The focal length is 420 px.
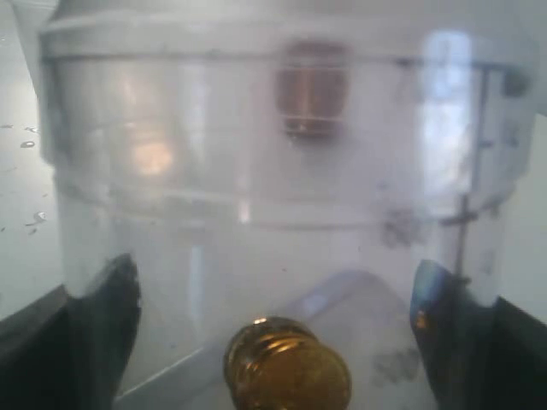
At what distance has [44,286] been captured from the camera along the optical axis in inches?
9.45

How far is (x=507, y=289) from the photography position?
0.245 metres

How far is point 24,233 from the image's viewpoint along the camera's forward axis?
0.279 meters

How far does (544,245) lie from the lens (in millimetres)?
279

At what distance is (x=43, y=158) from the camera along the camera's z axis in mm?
363

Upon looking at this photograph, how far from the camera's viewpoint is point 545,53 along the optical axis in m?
0.488

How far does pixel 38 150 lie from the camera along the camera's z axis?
374 millimetres

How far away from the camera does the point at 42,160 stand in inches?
14.18
